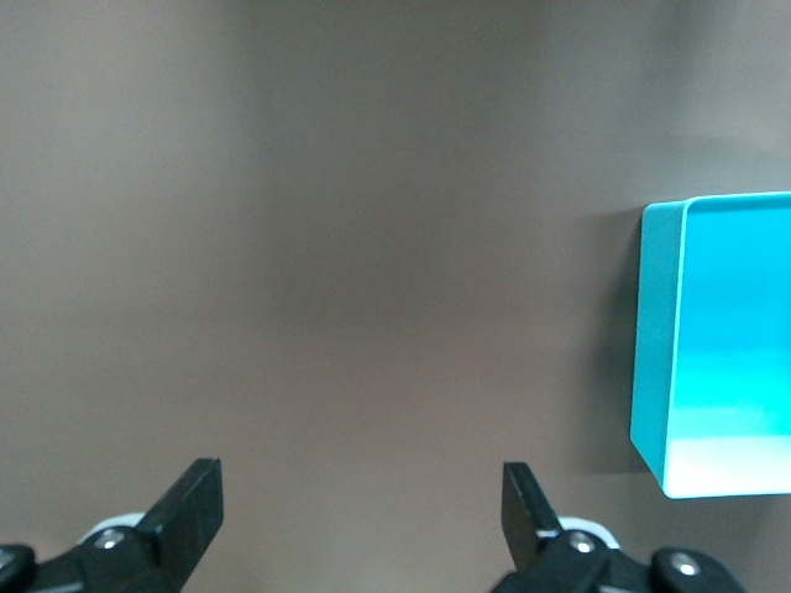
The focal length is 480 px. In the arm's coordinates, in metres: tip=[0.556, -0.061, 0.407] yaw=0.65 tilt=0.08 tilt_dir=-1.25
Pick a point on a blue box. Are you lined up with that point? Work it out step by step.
Blue box: at (653, 345)
Going straight down, the gripper lands at: (393, 292)
Offset right in the picture ≈ 0.261 m
Offset up in the picture ≈ -0.050 m
Picture right, in the arm's axes = (cos(yaw), sin(yaw)) = (cos(0.65), sin(0.65)) = (0.796, 0.605)
Picture up, in the arm's axes = (-sin(yaw), cos(yaw)) = (-0.605, 0.796)
Move = offset right × picture right + offset up × picture up = 0.261 × (0.796, 0.605) + (-0.050) × (-0.605, 0.796) = (0.238, 0.118) m
New position = tip + move = (0.556, -0.061) + (0.238, 0.118) = (0.794, 0.057) m
Distance to move = √(0.238² + 0.118²) = 0.266 m
Lined up (within 0.02 m)? 0.266 ≥ 0.02, so no
